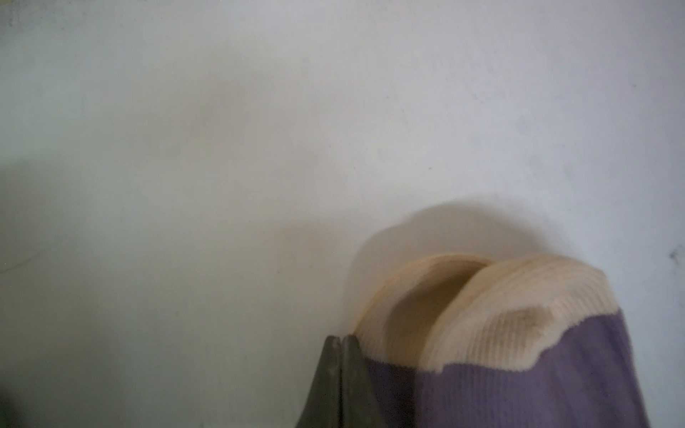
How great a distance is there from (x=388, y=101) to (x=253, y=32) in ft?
0.26

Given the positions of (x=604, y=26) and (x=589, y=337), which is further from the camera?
(x=604, y=26)

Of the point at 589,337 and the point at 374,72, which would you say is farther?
the point at 374,72

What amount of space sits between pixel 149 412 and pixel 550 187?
7.56 inches

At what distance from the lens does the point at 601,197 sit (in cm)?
9.8

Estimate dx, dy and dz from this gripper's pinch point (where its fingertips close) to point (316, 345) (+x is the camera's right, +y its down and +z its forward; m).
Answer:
(-0.010, 0.001, 0.007)

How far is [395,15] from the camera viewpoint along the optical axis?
0.389 ft

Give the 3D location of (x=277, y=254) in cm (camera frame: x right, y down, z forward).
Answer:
(-2.9, 1.7, 10.7)

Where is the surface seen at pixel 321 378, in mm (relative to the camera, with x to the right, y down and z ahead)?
(-6, 45, 70)

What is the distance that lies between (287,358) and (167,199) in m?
0.09

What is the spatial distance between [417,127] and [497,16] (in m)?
0.07

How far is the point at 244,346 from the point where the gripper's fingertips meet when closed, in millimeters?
43

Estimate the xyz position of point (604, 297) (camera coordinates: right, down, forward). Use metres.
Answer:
(0.093, 0.028, 0.085)

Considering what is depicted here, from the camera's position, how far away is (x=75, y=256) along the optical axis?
113 mm

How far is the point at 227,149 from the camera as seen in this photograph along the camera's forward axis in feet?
0.38

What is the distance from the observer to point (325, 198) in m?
0.11

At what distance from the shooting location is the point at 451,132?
0.349 feet

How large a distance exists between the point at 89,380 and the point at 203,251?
0.234 feet

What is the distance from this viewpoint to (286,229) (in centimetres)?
10.8

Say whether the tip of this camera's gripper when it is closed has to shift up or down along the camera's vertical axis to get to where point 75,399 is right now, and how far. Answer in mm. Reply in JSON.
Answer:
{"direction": "down", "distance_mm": 25}

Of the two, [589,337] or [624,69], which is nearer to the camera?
[589,337]

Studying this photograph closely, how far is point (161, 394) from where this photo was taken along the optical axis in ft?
0.34

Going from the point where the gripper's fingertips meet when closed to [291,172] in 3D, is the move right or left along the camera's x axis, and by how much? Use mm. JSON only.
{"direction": "left", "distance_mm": 23}

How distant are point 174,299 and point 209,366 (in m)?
0.03

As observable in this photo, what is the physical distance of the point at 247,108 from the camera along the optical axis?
0.12 m
